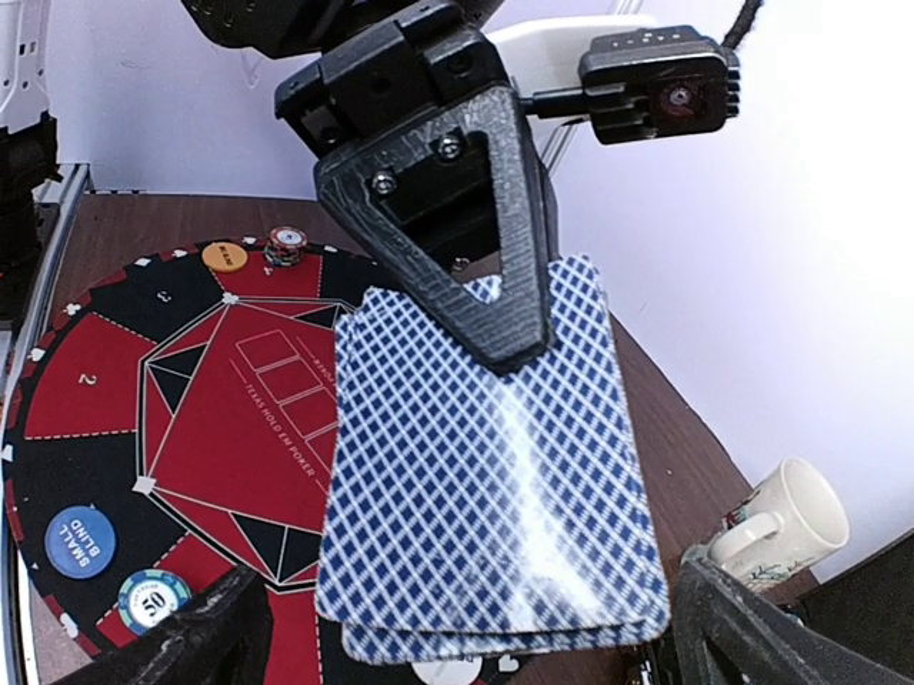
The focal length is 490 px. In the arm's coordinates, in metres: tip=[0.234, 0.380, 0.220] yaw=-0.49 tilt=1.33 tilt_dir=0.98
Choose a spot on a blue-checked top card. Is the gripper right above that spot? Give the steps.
Blue-checked top card: at (487, 510)
Going straight down, the gripper lands at: (471, 598)
Error right in the image ~ -0.004 m
Error up in the image ~ 0.010 m
Image right, in the arm's axes = (cos(yaw), sin(yaw)) = (cos(-0.49), sin(-0.49)) = (0.882, -0.471)
Image up, in the arm's axes = (-sin(yaw), cos(yaw)) = (0.471, 0.882)
Move = error right * image right + error up * image up = -0.004 * (0.882, -0.471) + 0.010 * (0.471, 0.882) = (0.001, 0.011) m
New position = tip + move = (0.234, 0.380) + (0.001, 0.011) = (0.235, 0.391) m
Distance to move = sqrt(0.001**2 + 0.011**2) = 0.011 m
Lined up (within 0.02 m)? 0.011 < 0.02, so yes
